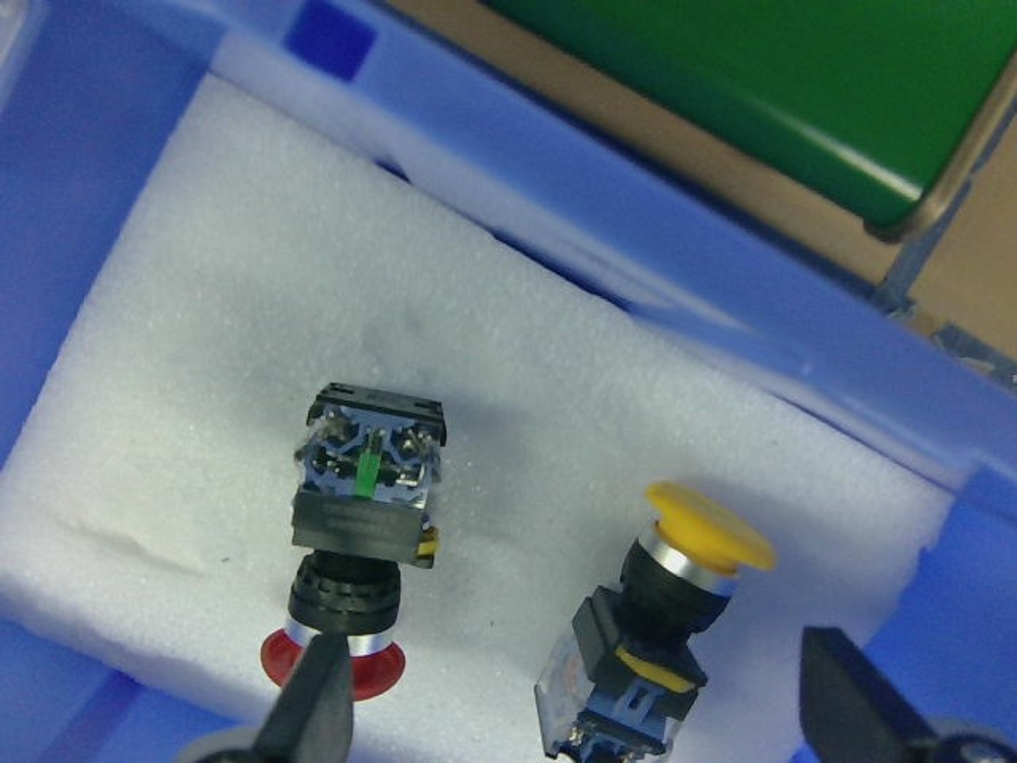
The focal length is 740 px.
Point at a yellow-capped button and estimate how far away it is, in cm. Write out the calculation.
Position in the image: (696, 525)
Endpoints: (646, 496), (768, 569)
Size in pixels = √((768 − 646)² + (569 − 496)²) = 142 px
True size ≈ 4.0 cm
Depth = focal length × true size ÷ size in pixels = 740 × 4.0 ÷ 142 = 20.8 cm
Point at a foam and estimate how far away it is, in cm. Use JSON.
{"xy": [277, 269], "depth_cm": 22.2}
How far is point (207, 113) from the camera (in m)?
0.21
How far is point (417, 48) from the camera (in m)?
0.12
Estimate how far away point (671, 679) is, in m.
0.20
